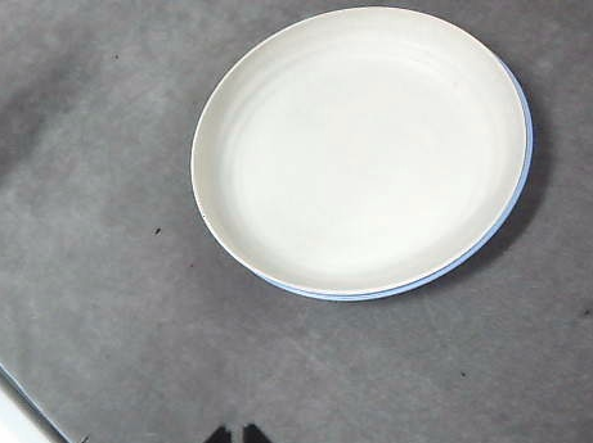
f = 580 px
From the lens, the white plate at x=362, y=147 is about 38.6 centimeters away.
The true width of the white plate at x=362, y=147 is 19.7 centimeters.
